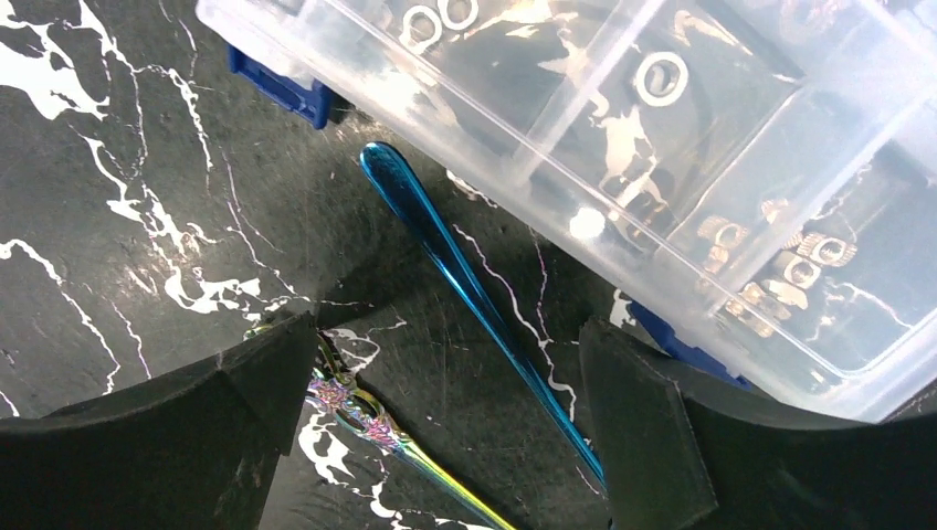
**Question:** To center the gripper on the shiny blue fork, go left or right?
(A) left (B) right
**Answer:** A

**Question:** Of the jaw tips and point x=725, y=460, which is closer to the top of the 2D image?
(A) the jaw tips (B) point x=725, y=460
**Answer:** A

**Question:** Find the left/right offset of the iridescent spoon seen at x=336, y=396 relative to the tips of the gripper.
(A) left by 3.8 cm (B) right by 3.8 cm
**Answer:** A

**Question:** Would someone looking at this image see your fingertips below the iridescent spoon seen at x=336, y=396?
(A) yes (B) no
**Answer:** B

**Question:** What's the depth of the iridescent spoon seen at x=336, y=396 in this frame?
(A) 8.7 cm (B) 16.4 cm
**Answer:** B

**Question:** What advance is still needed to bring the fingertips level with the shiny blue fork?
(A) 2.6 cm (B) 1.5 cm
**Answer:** A

